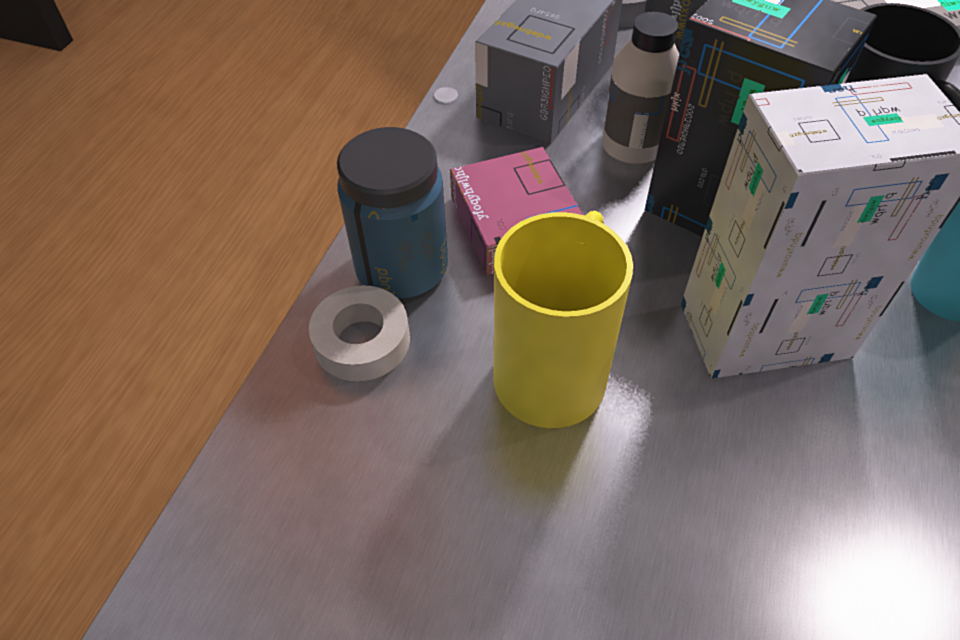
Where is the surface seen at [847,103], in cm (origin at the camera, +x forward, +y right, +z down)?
(36.6, 17.8, -10.5)

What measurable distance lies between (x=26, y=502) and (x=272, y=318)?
0.505m

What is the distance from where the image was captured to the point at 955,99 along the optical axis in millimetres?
498

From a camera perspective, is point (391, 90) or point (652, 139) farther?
point (391, 90)

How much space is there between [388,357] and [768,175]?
0.238 m

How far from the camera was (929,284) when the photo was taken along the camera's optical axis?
0.491 m

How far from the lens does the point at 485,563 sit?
0.403 metres

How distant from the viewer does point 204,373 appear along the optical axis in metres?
1.383

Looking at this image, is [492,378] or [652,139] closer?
[492,378]

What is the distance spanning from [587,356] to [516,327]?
0.136 ft

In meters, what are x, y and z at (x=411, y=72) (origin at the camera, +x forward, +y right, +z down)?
(1.928, -0.174, -0.630)

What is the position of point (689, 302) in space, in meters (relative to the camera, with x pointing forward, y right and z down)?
(0.489, 0.135, -0.011)

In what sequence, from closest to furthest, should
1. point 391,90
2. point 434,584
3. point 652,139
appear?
point 434,584, point 652,139, point 391,90

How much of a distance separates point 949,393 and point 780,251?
17.9 centimetres

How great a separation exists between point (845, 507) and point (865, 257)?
0.455 ft

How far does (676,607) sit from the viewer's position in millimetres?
388

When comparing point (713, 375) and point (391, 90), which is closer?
point (713, 375)

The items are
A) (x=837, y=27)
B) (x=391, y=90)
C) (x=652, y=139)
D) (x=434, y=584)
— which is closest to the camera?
(x=434, y=584)

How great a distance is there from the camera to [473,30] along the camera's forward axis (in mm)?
704

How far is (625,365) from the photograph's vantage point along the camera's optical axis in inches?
18.81

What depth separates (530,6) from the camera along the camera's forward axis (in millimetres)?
597

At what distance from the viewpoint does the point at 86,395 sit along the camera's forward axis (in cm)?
135.7

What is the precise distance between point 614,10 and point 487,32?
0.376 feet
